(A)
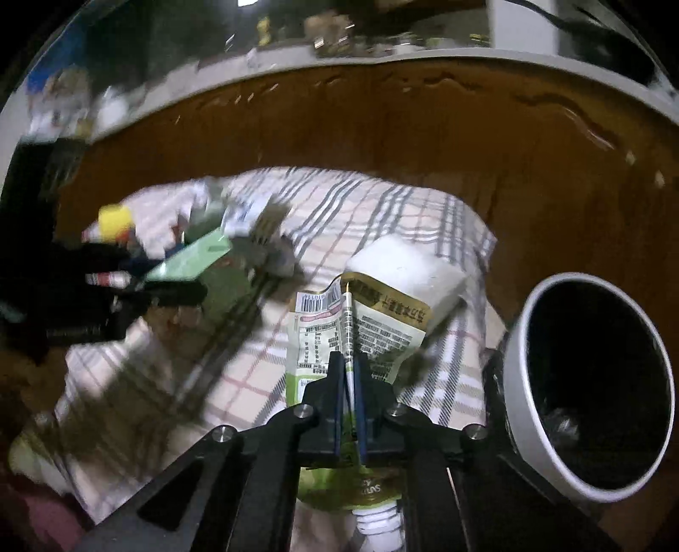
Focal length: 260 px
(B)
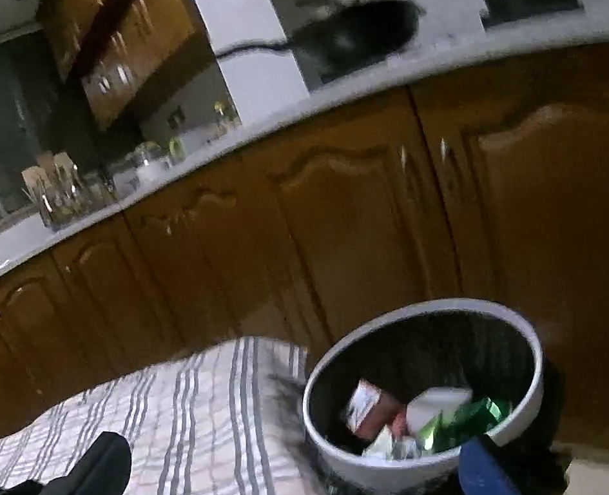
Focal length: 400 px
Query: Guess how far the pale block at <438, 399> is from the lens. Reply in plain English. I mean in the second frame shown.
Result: 36.7 centimetres from the camera.
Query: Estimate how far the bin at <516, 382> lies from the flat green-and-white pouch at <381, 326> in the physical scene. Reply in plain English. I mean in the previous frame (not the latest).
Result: Best guess: 9.5 centimetres.
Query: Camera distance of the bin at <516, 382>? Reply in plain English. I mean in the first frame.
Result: 13.1 centimetres.
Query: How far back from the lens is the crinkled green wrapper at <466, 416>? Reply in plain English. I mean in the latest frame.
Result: That's 26.7 centimetres.
